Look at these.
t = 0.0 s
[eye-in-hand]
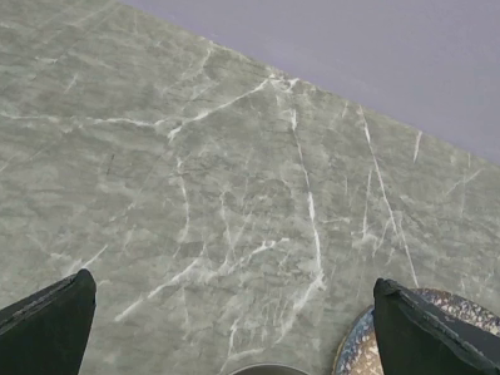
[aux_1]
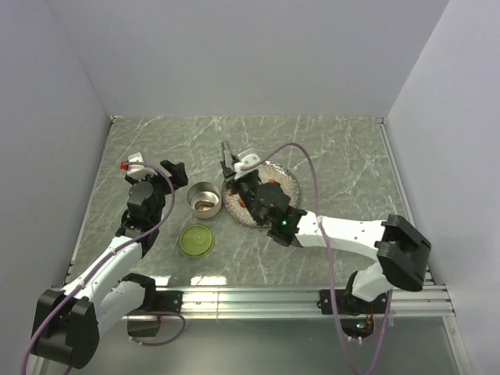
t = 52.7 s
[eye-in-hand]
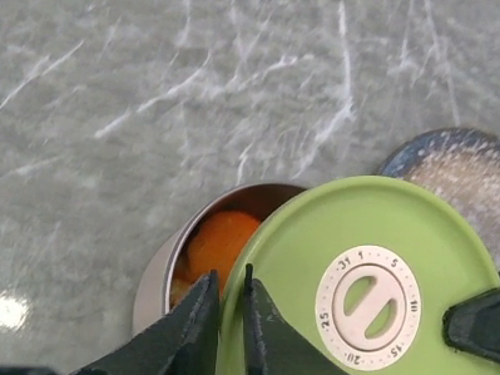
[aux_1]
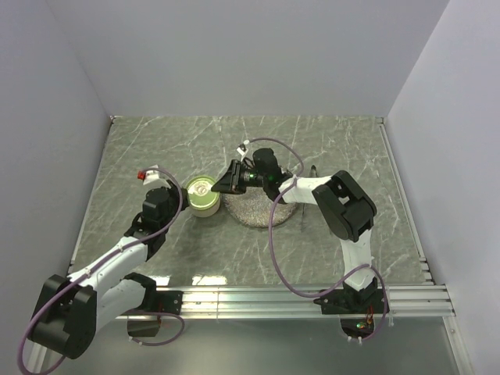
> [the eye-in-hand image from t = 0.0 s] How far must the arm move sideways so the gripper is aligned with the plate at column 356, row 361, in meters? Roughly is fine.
The lateral shift required before the jaws line up with the plate at column 356, row 361 is 0.09m right.
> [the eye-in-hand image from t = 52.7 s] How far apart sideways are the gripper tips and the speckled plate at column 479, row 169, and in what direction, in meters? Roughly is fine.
Relative to the jaws, the side-to-side position of the speckled plate at column 479, row 169 is 0.18m right.
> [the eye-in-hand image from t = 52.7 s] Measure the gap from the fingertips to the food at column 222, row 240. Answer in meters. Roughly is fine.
The Euclidean distance from the gripper fingertips to the food at column 222, row 240 is 0.07m.
